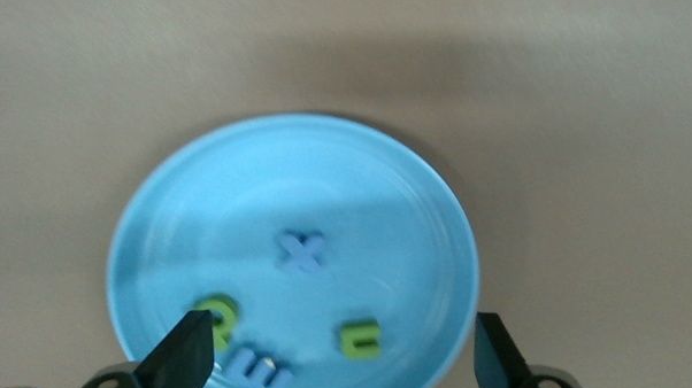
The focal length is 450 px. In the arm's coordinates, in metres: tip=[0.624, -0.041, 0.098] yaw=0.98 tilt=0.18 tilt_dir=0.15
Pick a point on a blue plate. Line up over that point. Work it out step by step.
Blue plate: pixel (305, 218)
Going straight down, the gripper lands at: (332, 238)
Gap right in the picture ≈ -0.015 m
Gap up in the picture ≈ 0.013 m
Picture right, in the arm's axes = (cos(yaw), sin(yaw)) = (cos(0.98), sin(0.98)) = (0.557, 0.830)
Picture up, in the arm's axes = (-sin(yaw), cos(yaw)) = (-0.830, 0.557)
Move = gap right × picture right + gap up × picture up = -0.015 × (0.557, 0.830) + 0.013 × (-0.830, 0.557) = (-0.019, -0.005) m
Target = tip + move = (0.624, -0.041) + (-0.019, -0.005) = (0.605, -0.046) m
Distance to move = √((-0.019)² + (-0.005)²) = 0.01965 m
Lined up before the move (within 0.02 m)? 0.01965 < 0.02, so yes
